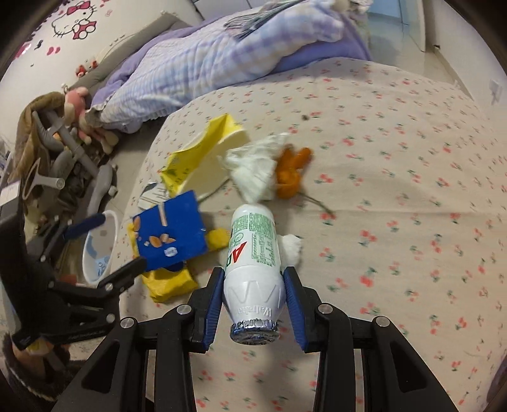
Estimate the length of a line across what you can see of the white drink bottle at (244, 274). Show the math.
True span ~ 3.1 cm
Edges: (225, 274), (281, 274)
Span in the image = 281 - 225 = 56 px
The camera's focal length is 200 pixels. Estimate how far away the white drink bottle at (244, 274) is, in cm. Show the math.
Distance = focal length * true span / span in the image = 200 * 3.1 / 56 = 11.1 cm
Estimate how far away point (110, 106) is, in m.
0.792
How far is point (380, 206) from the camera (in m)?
0.164
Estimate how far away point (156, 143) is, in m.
0.389
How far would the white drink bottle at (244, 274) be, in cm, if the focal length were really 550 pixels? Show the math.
Distance = focal length * true span / span in the image = 550 * 3.1 / 56 = 30.4 cm
